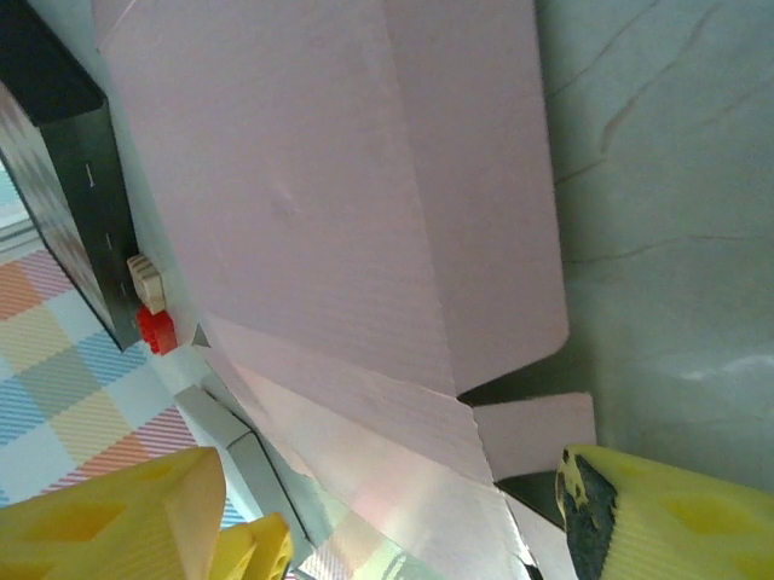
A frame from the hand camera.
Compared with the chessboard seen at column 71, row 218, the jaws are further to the right in the image.
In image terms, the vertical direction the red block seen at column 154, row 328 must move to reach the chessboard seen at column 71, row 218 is up.
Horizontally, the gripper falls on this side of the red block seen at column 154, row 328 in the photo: right
